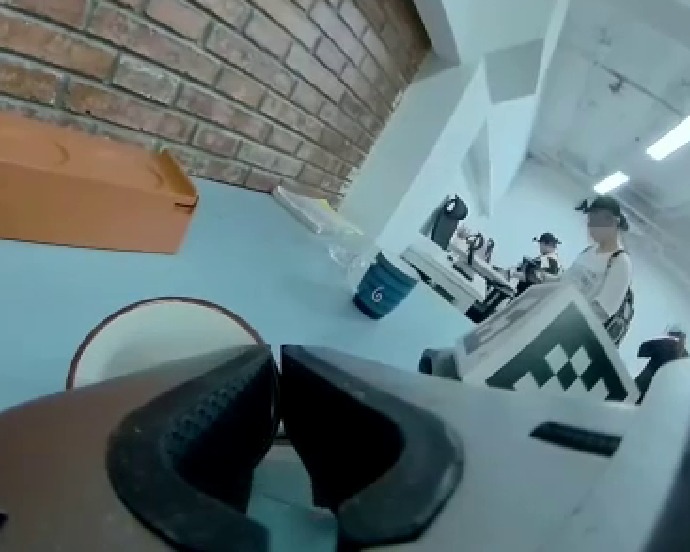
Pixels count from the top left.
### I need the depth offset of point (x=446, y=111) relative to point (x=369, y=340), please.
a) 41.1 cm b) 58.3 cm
a)

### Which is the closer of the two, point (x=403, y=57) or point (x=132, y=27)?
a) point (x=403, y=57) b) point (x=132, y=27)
b)

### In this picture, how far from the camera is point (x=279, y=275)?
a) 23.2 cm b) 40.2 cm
b)

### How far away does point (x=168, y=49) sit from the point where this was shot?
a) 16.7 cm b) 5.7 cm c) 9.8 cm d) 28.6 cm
d)

